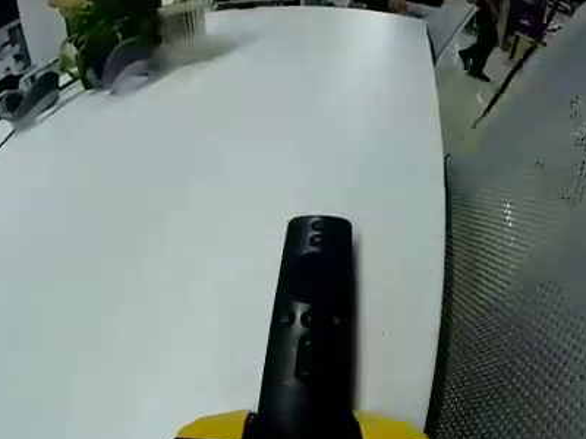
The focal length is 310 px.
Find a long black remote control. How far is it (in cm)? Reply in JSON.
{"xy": [299, 428], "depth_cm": 10.0}
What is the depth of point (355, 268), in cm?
17.5
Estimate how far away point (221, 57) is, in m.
0.461
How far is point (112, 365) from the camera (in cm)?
13.9
